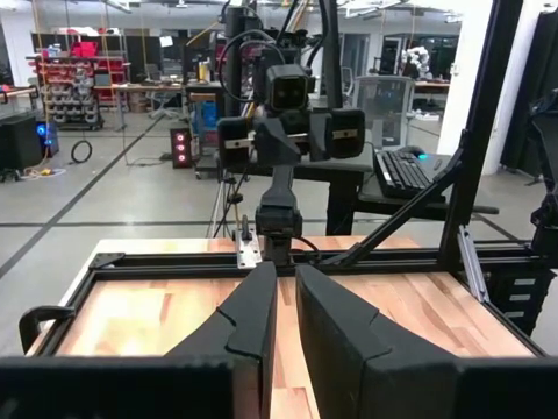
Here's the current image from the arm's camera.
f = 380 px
Q: Of the point at (x=88, y=58) and the point at (x=349, y=261), which sits deeper in the scene?
a) the point at (x=88, y=58)
b) the point at (x=349, y=261)
A: a
Q: Could you estimate how far the point at (x=123, y=292) is from the camera?
a) 136.7cm
b) 541.5cm
c) 272.0cm
d) 68.6cm
A: d
Q: Next: the point at (x=50, y=155) or the point at (x=455, y=213), which is closer to the camera?
a) the point at (x=50, y=155)
b) the point at (x=455, y=213)
A: b
